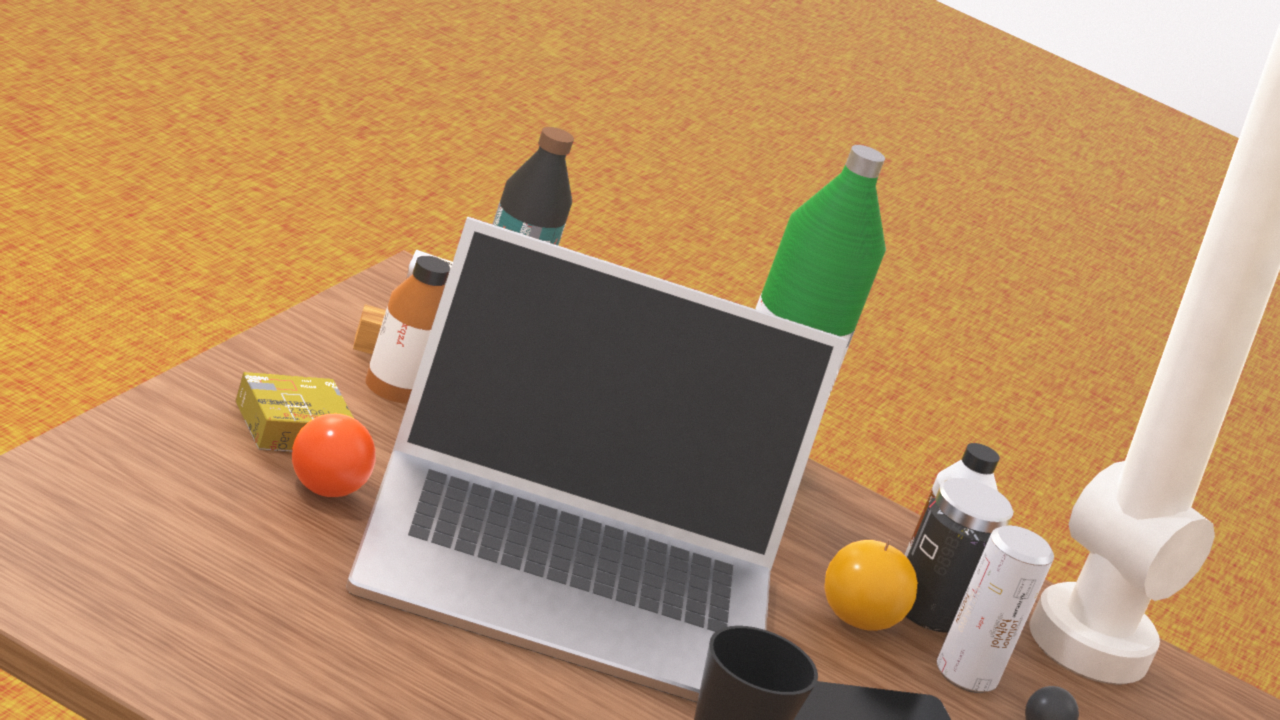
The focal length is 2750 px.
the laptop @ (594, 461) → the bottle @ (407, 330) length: 0.2 meters
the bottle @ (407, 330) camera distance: 2.3 meters
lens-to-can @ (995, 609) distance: 2.2 meters
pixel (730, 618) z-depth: 2.2 meters
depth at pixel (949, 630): 2.3 meters
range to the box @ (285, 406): 2.2 meters
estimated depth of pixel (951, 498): 2.3 meters
